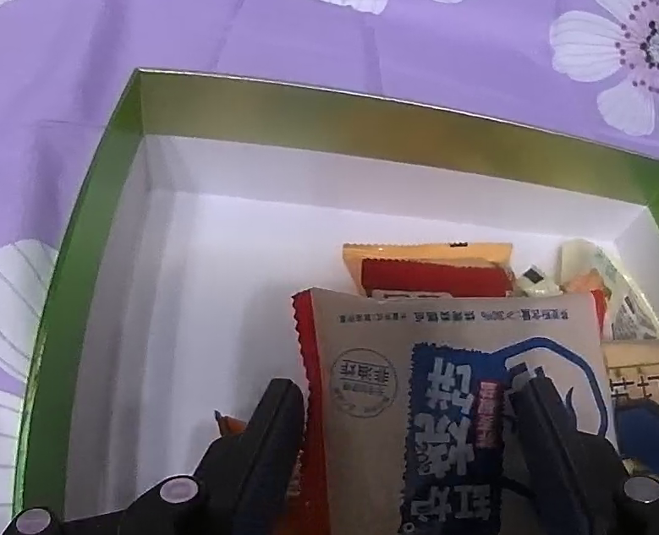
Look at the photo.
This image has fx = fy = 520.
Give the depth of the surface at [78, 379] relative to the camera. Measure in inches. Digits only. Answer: 5.8
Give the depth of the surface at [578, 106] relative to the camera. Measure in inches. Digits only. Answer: 14.3
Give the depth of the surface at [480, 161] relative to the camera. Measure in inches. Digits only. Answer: 8.8
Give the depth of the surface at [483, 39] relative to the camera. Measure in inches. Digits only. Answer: 15.7
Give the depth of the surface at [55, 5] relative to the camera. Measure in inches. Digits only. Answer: 11.6
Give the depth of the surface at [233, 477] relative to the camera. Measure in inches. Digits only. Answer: 3.3
